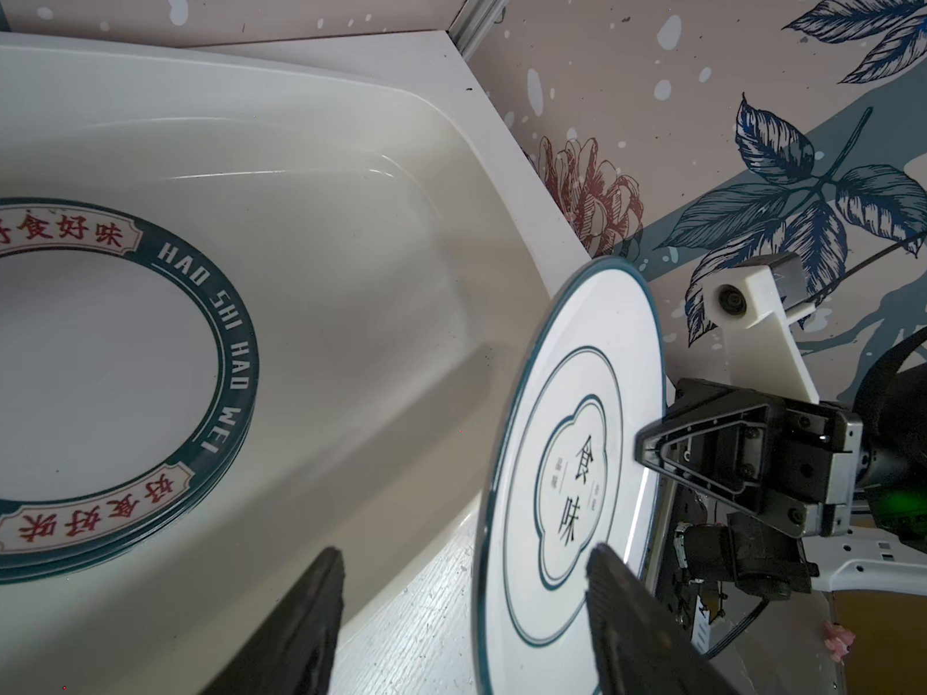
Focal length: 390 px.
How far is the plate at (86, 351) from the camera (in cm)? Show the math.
Actual span ≈ 18.6 cm
Opposite edges: (84, 203), (84, 563)
Span in pixels = 563 - 203 = 360 px
Depth = focal length × actual span / span in pixels = 390 × 18.6 / 360 = 20.2 cm
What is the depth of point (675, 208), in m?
0.618
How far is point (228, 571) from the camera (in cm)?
24.8
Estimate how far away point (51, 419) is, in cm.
20.6
